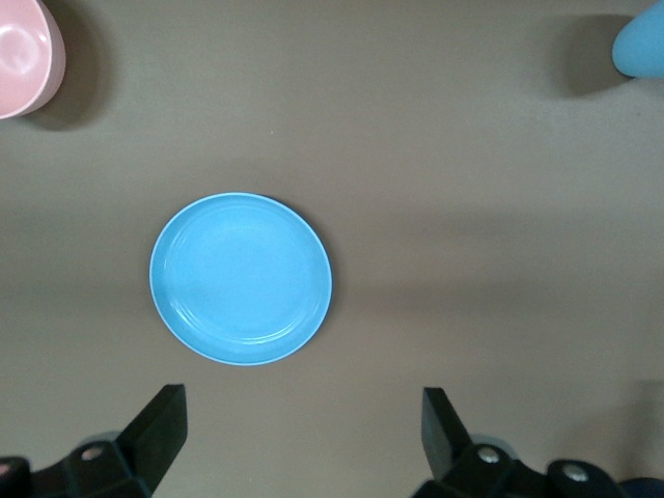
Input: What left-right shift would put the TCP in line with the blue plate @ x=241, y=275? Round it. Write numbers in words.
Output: Nine centimetres to the left
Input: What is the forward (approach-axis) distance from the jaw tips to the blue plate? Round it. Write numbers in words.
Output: Thirty centimetres
